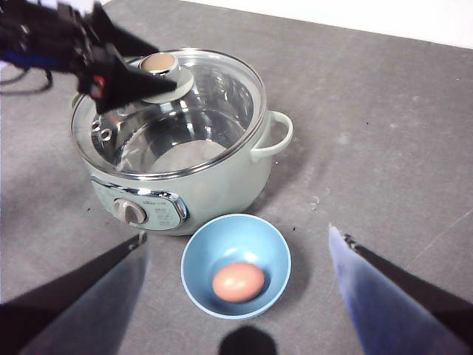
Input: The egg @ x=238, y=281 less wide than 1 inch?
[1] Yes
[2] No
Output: [2] No
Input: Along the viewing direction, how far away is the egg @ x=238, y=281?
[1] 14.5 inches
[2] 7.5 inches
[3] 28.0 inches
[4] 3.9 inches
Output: [1] 14.5 inches
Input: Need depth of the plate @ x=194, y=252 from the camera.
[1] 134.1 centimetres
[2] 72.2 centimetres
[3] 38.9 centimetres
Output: [3] 38.9 centimetres
